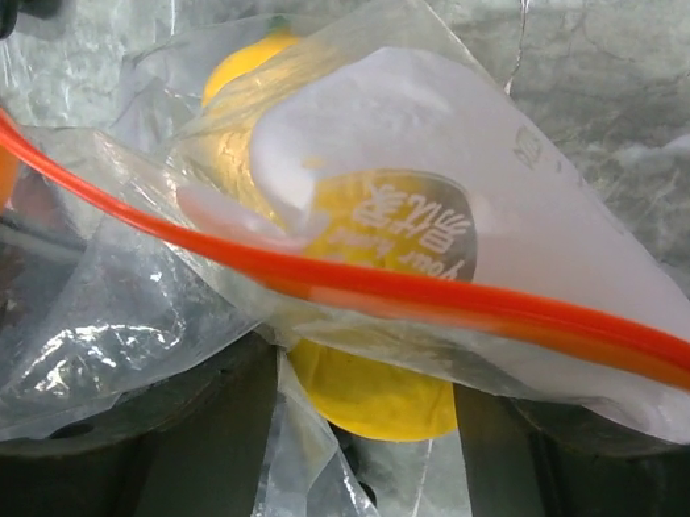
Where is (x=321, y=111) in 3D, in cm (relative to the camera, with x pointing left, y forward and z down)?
(0.5, 11.3, -3.2)

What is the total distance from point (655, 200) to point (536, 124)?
0.105 ft

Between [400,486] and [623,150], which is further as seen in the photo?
[400,486]

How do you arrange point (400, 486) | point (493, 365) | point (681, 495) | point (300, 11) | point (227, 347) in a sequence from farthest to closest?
1. point (400, 486)
2. point (300, 11)
3. point (227, 347)
4. point (493, 365)
5. point (681, 495)

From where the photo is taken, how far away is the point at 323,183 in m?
0.107

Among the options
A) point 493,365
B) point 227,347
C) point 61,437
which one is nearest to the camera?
point 61,437

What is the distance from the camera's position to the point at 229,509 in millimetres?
105

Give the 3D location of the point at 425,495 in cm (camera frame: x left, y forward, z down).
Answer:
(-3.4, 21.2, 10.0)

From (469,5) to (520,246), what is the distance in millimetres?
60

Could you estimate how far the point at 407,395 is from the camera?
14.1cm

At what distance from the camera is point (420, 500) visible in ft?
0.708

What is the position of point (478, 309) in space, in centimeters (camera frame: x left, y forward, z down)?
(-2.4, 9.0, 0.9)

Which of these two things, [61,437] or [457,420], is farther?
[457,420]

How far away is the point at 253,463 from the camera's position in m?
0.123

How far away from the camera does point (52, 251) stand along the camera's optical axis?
0.138 meters

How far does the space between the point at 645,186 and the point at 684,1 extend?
0.037 metres

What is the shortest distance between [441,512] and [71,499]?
0.616 ft

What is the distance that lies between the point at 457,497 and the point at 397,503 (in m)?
0.040

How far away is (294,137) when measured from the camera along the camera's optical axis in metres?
0.111

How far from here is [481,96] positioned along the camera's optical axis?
0.111m

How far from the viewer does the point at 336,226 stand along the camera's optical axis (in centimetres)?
10.6

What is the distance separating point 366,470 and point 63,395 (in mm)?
143

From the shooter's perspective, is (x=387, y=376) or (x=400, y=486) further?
(x=400, y=486)
